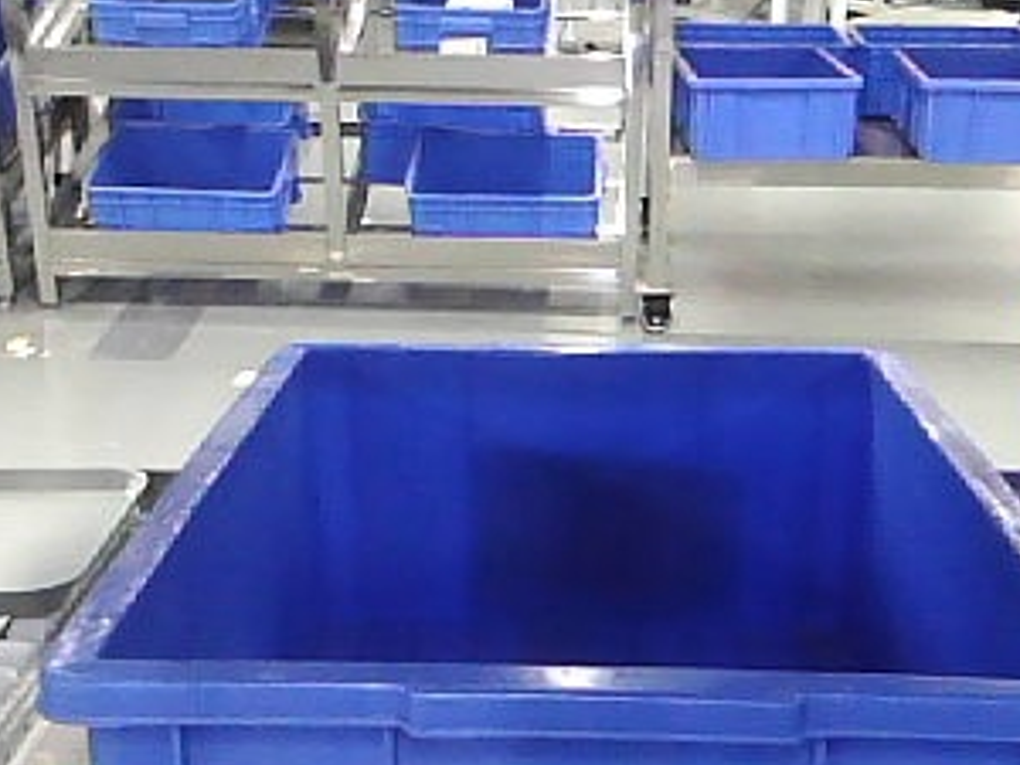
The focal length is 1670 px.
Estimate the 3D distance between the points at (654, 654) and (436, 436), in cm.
17.8
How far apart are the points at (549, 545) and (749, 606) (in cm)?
12.4
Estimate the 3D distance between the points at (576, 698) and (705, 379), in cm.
47.2
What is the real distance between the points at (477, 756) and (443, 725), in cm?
3.4
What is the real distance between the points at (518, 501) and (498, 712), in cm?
47.0
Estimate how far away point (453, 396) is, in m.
0.962
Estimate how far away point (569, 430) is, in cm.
96.8
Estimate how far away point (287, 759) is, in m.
0.537
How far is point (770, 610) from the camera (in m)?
0.986
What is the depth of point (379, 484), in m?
0.977
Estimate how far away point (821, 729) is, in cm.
51.3
